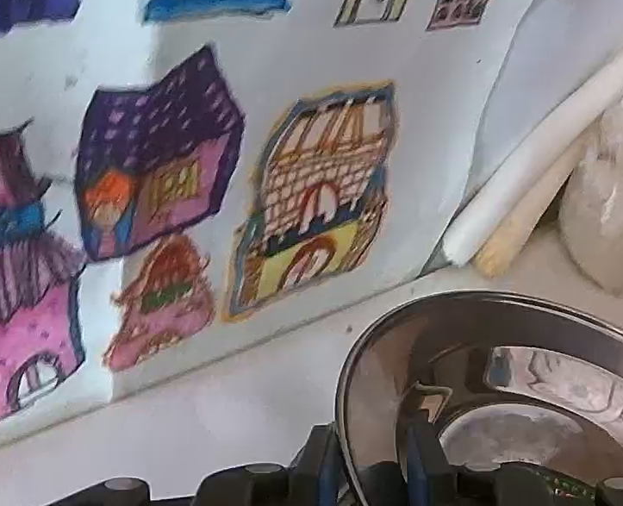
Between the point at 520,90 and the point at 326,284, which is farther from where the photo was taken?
the point at 520,90

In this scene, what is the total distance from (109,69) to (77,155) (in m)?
0.027

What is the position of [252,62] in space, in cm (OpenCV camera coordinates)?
(-2.0, -6.2, 20.4)

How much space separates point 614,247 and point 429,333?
22.5 centimetres

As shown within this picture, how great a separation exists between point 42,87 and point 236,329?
0.483ft

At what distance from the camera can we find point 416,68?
0.261m

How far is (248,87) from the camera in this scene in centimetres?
20.9

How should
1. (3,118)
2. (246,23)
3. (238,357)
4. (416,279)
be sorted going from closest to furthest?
(3,118) → (246,23) → (238,357) → (416,279)

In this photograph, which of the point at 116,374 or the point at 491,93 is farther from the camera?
the point at 491,93

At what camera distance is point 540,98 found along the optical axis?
349mm

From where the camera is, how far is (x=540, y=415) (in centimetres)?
20.7

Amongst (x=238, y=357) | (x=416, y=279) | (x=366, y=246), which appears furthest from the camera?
(x=416, y=279)

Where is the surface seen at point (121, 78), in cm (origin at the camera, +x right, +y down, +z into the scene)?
(-5.4, -4.9, 17.2)

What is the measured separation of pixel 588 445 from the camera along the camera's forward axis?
7.85 inches

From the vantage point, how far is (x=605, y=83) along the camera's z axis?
0.361m

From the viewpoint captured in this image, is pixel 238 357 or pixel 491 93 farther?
pixel 491 93

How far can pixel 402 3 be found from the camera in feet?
0.758

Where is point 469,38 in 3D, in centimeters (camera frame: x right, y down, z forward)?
(6.9, -9.7, 27.1)

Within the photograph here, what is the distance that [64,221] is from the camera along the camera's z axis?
18.9cm

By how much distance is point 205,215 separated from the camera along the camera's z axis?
231 millimetres

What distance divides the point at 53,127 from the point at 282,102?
8.5 cm

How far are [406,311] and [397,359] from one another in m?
0.017
